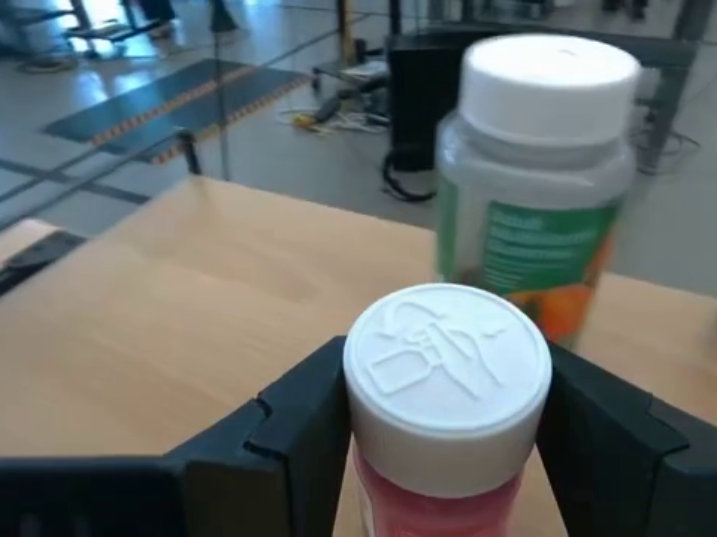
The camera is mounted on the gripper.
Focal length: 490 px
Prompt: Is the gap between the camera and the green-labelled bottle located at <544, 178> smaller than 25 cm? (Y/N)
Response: Y

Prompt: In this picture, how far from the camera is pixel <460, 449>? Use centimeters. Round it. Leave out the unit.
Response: 8

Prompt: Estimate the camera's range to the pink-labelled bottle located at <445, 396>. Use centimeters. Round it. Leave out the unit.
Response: 8

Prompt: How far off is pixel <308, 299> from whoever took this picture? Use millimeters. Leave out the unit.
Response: 235

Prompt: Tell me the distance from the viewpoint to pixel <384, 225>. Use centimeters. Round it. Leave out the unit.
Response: 28

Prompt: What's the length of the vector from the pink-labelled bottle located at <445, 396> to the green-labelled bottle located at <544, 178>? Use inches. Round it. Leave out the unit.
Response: 3

